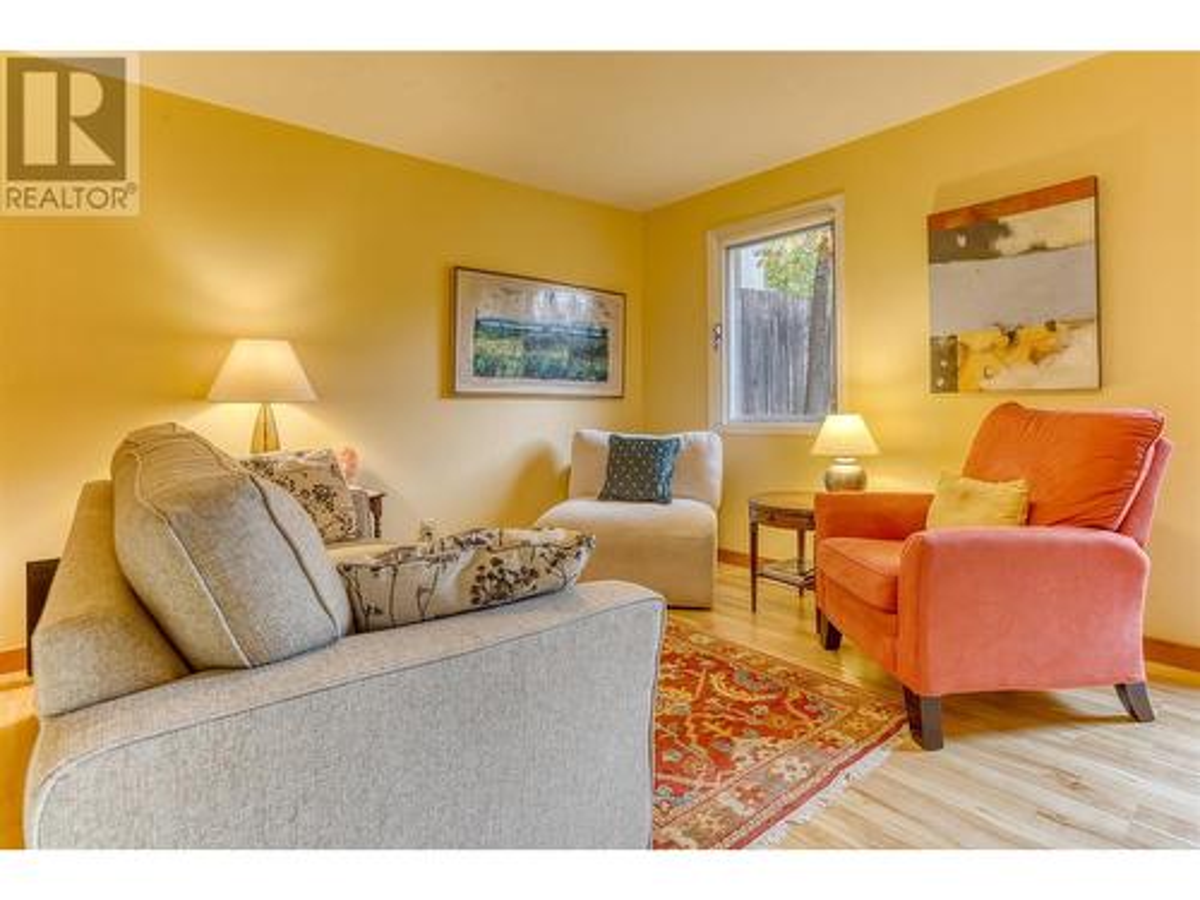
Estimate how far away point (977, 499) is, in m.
2.193
